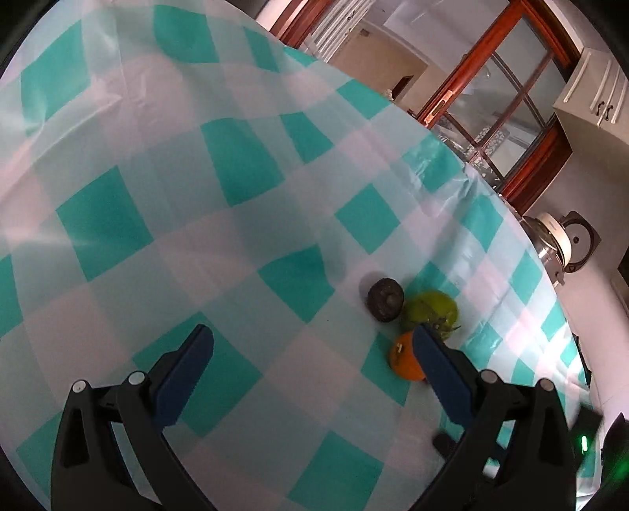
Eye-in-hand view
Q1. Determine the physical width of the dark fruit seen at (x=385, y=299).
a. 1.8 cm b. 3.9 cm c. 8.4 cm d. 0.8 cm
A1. b

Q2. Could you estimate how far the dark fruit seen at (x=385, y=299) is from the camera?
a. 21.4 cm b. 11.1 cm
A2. a

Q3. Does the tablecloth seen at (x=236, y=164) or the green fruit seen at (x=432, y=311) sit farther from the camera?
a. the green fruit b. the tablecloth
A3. a

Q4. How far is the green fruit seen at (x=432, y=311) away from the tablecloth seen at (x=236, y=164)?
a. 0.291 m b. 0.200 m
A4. b

